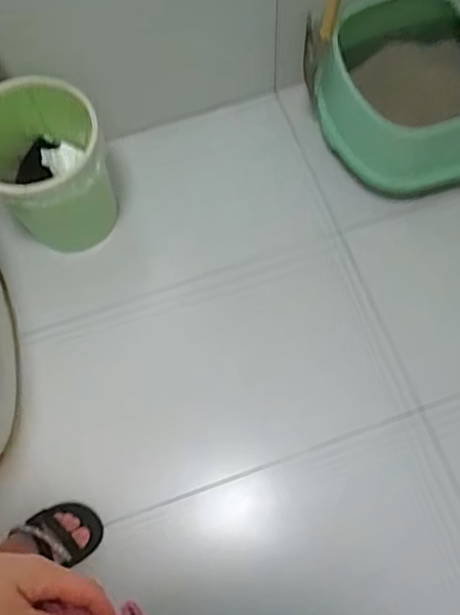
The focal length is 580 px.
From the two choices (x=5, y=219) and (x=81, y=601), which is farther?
(x=5, y=219)

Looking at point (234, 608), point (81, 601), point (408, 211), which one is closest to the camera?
point (81, 601)

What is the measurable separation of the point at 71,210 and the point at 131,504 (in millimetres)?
551

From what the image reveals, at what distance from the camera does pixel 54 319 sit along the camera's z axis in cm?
114.2

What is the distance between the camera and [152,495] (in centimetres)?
106.0

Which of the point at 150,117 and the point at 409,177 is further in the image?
the point at 150,117

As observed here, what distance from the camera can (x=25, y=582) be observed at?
0.356m

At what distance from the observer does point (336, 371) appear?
1.162 meters

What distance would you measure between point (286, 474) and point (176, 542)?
0.237 m

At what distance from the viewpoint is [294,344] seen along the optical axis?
1187 mm

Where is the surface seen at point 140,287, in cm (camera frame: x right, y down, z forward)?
(-17.9, -3.9, 118.3)

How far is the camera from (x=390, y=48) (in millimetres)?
1252

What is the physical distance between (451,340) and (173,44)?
2.527 feet

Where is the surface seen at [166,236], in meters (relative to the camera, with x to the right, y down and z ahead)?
(-0.130, -0.145, 1.219)

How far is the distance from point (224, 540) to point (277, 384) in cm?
32.1

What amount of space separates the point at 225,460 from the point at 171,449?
0.356 feet

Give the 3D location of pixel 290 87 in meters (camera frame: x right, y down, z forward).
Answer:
(0.129, -0.461, 1.247)

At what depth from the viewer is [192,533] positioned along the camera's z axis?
1.046 metres

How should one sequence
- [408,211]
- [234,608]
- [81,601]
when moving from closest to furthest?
[81,601] < [234,608] < [408,211]

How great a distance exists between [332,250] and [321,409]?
1.078 ft

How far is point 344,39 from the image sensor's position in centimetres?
120.7

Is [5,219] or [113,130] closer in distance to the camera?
[5,219]

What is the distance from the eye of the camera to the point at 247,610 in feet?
3.529
